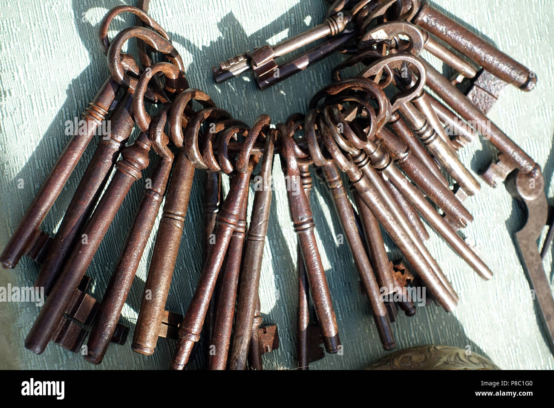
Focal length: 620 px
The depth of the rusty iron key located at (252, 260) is 0.30 metres.
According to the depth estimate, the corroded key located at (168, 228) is 0.29 metres from the camera.
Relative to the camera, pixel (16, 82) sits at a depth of 0.30 metres.
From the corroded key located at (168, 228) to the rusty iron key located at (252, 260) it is 0.04 metres.
